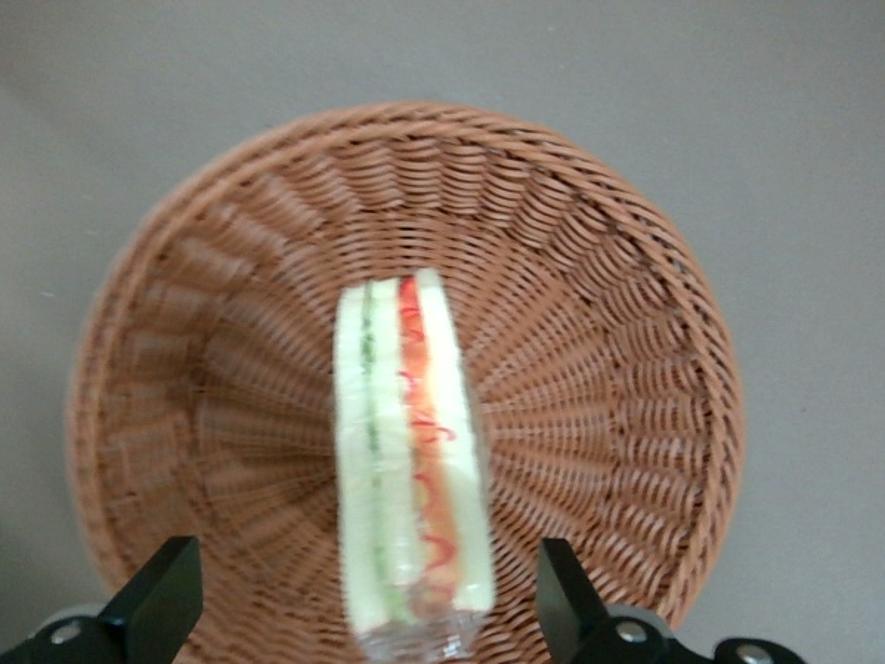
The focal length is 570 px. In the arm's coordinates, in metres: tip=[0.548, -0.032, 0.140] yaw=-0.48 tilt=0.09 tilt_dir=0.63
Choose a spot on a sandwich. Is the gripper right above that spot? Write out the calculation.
Sandwich: at (409, 444)
Going straight down, the gripper lands at: (375, 518)
Error right in the image ≈ 0.012 m
Error up in the image ≈ 0.021 m
Image right, in the arm's axes = (cos(yaw), sin(yaw)) = (cos(-0.48), sin(-0.48)) = (0.887, -0.462)
Image up, in the arm's axes = (-sin(yaw), cos(yaw)) = (0.462, 0.887)
Move = error right · image right + error up · image up = 0.012 · (0.887, -0.462) + 0.021 · (0.462, 0.887) = (0.020, 0.013) m
Goal = tip + move = (0.548, -0.032) + (0.020, 0.013) = (0.568, -0.019) m
Length of the move = √(0.020² + 0.013²) = 0.024 m
Lined up (within 0.02 m)? 0.024 ≥ 0.02, so no
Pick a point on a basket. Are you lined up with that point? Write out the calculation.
Basket: at (605, 295)
Going straight down, the gripper lands at: (375, 518)
Error right in the image ≈ 0.109 m
Error up in the image ≈ 0.074 m
Image right, in the arm's axes = (cos(yaw), sin(yaw)) = (cos(-0.48), sin(-0.48)) = (0.887, -0.462)
Image up, in the arm's axes = (-sin(yaw), cos(yaw)) = (0.462, 0.887)
Move = error right · image right + error up · image up = 0.109 · (0.887, -0.462) + 0.074 · (0.462, 0.887) = (0.131, 0.015) m
Goal = tip + move = (0.548, -0.032) + (0.131, 0.015) = (0.679, -0.017) m
Length of the move = √(0.131² + 0.015²) = 0.132 m
Lined up (within 0.02 m)? 0.132 ≥ 0.02, so no
